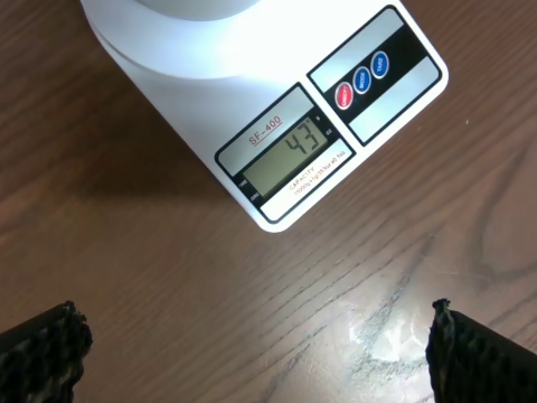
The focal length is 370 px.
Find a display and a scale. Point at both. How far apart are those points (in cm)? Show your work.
Display: pixel (304, 140), depth ≈ 21.7 cm
Scale: pixel (286, 82), depth ≈ 21.3 cm
Difference in the image plane ≈ 3.5 cm
Depth difference = 21.7 - 21.3 = 0.4 cm
Total distance = √(difference in the image plane² + depth difference²) = √(3.5² + 0.4²) = 3.5 cm
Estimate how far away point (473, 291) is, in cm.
23.9
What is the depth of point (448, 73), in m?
0.222
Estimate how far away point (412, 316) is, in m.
0.238
